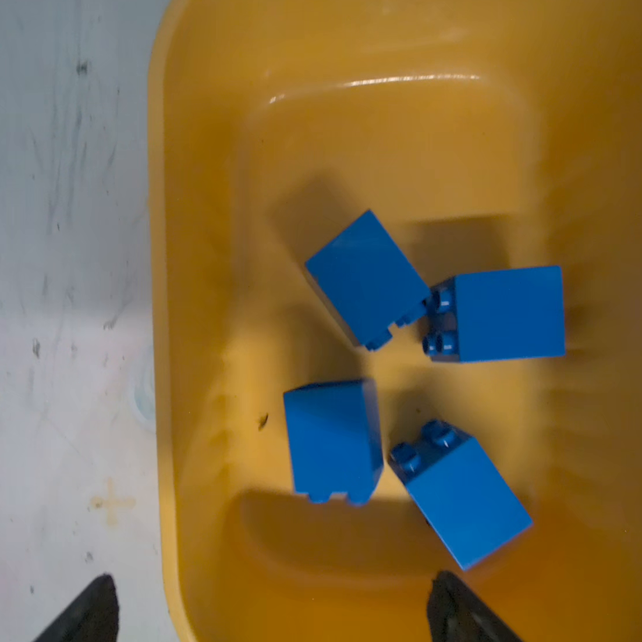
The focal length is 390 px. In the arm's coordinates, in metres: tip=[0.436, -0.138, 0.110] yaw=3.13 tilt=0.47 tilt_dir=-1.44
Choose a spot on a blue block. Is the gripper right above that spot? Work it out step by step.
Blue block: pixel (470, 505)
Going straight down, the gripper lands at: (282, 475)
Error right in the image ≈ 0.073 m
Error up in the image ≈ 0.000 m
Image right, in the arm's axes = (cos(yaw), sin(yaw)) = (cos(3.13), sin(3.13)) = (-1.000, 0.012)
Image up, in the arm's axes = (-sin(yaw), cos(yaw)) = (-0.012, -1.000)
Move = error right · image right + error up · image up = 0.073 · (-1.000, 0.012) + 0.000 · (-0.012, -1.000) = (-0.073, 0.001) m
Target = tip + move = (0.436, -0.138) + (-0.073, 0.001) = (0.363, -0.137) m
Distance to move = √((-0.073)² + 0.001²) = 0.073 m
Lined up (within 0.02 m)? 0.073 ≥ 0.02, so no
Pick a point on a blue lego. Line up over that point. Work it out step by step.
Blue lego: pixel (330, 411)
Going straight down, the gripper lands at: (282, 475)
Error right in the image ≈ 0.020 m
Error up in the image ≈ 0.033 m
Image right, in the arm's axes = (cos(yaw), sin(yaw)) = (cos(3.13), sin(3.13)) = (-1.000, 0.012)
Image up, in the arm's axes = (-sin(yaw), cos(yaw)) = (-0.012, -1.000)
Move = error right · image right + error up · image up = 0.020 · (-1.000, 0.012) + 0.033 · (-0.012, -1.000) = (-0.020, -0.033) m
Target = tip + move = (0.436, -0.138) + (-0.020, -0.033) = (0.416, -0.171) m
Distance to move = √((-0.020)² + (-0.033)²) = 0.039 m
Already lined up (within 0.02 m)? 0.039 ≥ 0.02, so no
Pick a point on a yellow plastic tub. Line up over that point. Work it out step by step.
Yellow plastic tub: pixel (501, 112)
Going straight down, the gripper lands at: (282, 475)
Error right in the image ≈ 0.097 m
Error up in the image ≈ 0.152 m
Image right, in the arm's axes = (cos(yaw), sin(yaw)) = (cos(3.13), sin(3.13)) = (-1.000, 0.012)
Image up, in the arm's axes = (-sin(yaw), cos(yaw)) = (-0.012, -1.000)
Move = error right · image right + error up · image up = 0.097 · (-1.000, 0.012) + 0.152 · (-0.012, -1.000) = (-0.099, -0.151) m
Target = tip + move = (0.436, -0.138) + (-0.099, -0.151) = (0.337, -0.289) m
Distance to move = √((-0.099)² + (-0.151)²) = 0.181 m
Already lined up (within 0.02 m)? 0.181 ≥ 0.02, so no
